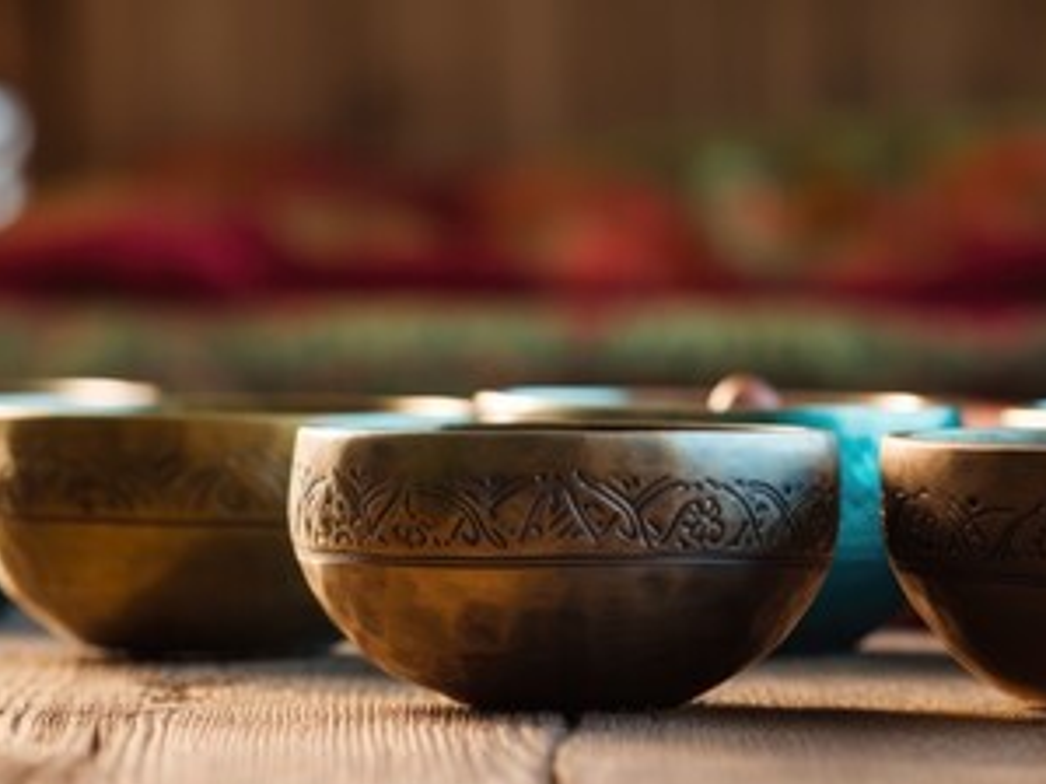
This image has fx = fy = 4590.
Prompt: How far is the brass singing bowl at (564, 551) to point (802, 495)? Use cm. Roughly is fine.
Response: Approximately 6 cm.

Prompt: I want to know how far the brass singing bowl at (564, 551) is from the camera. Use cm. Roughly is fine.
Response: It's about 111 cm away.

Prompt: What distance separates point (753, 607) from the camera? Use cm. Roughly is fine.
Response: The camera is 113 cm from point (753, 607).

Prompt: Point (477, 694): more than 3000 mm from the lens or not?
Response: No

